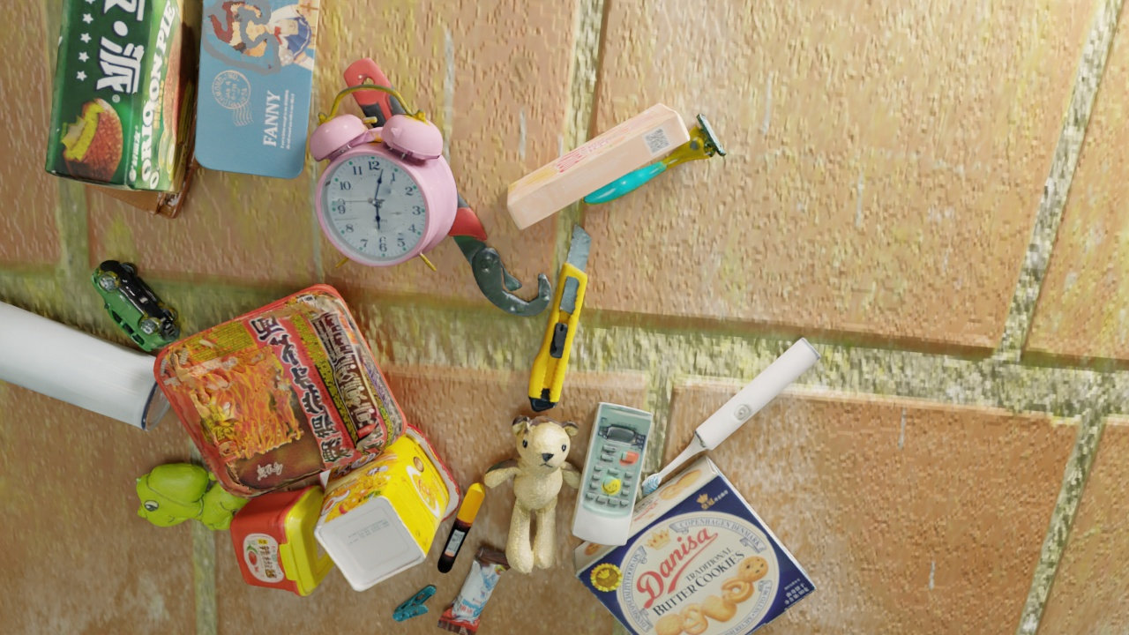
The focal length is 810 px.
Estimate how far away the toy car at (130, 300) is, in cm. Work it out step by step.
Edges: (99, 265), (171, 343)
Physical span ~ 9.6 cm
Span in the image = sqrt((171 - 99)**2 + (343 - 265)**2) = 106 px
Distance from the camera = focal length * physical span / span in the image = 810 * 9.6 / 106 = 73.4 cm
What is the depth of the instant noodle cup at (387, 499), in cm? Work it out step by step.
Edges: (327, 554), (447, 470)
Physical span ~ 13.8 cm
Span in the image = sqrt((447 - 327)**2 + (554 - 470)**2) = 146 px
Distance from the camera = focal length * physical span / span in the image = 810 * 13.8 / 146 = 76.6 cm
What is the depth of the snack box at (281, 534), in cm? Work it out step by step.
Edges: (305, 487), (304, 595)
Physical span ~ 10.6 cm
Span in the image = sqrt((305 - 304)**2 + (595 - 487)**2) = 108 px
Distance from the camera = focal length * physical span / span in the image = 810 * 10.6 / 108 = 79.5 cm
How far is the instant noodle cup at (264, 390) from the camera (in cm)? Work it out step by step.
Edges: (188, 435), (369, 345)
Physical span ~ 18.5 cm
Span in the image = sqrt((369 - 188)**2 + (435 - 345)**2) = 202 px
Distance from the camera = focal length * physical span / span in the image = 810 * 18.5 / 202 = 74.2 cm
